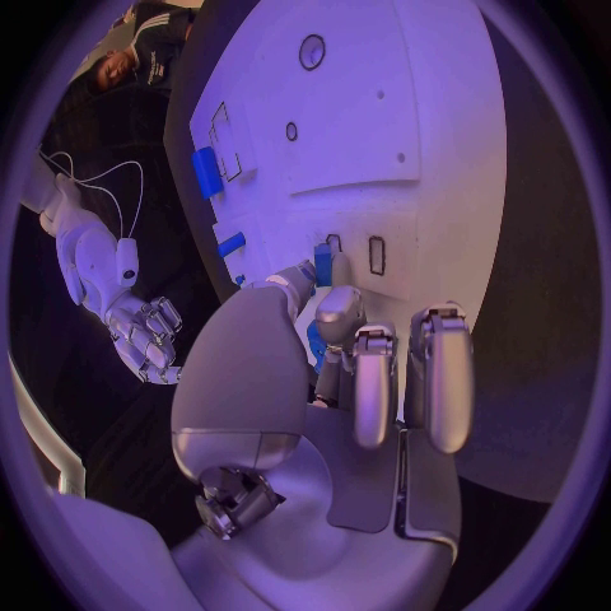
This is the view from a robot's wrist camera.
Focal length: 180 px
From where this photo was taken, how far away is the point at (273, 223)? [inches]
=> About 7.3 in.
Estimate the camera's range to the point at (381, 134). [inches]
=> About 3.0 in.
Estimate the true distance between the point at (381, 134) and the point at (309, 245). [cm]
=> About 9.9 cm.
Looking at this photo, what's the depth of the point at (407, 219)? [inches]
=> About 3.7 in.
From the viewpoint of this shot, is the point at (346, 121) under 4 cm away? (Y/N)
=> N.
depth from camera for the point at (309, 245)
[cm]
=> About 16.0 cm.
